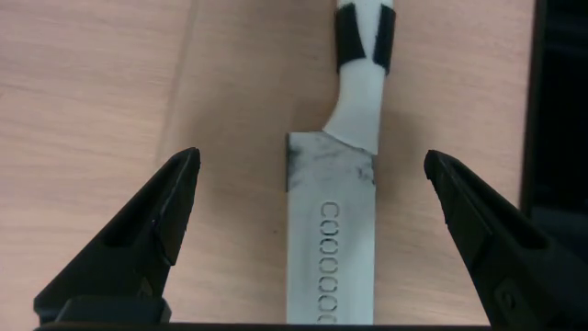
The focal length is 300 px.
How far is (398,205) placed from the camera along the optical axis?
172 mm

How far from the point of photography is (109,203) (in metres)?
0.17

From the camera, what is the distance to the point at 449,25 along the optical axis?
18.3 cm

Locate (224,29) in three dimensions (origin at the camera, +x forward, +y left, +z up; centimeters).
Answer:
(18.6, 4.3, 8.3)

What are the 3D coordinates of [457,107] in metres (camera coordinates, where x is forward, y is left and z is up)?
(0.180, -0.098, 0.034)

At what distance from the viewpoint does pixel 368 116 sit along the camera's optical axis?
162 mm

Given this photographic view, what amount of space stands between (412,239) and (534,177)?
0.07 metres

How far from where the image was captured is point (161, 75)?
0.18m

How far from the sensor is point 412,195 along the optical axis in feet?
0.57

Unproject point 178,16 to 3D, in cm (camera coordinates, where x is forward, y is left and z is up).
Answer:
(18.6, 7.1, 9.2)

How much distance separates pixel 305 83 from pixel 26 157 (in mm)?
164

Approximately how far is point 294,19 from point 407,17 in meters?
0.07

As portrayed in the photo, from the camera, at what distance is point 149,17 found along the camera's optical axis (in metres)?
0.18

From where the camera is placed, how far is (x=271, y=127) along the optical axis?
0.580 feet

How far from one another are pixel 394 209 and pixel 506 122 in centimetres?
8.4

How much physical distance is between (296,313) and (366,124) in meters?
0.10

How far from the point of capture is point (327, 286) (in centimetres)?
15.2

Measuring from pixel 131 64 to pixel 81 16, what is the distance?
45mm
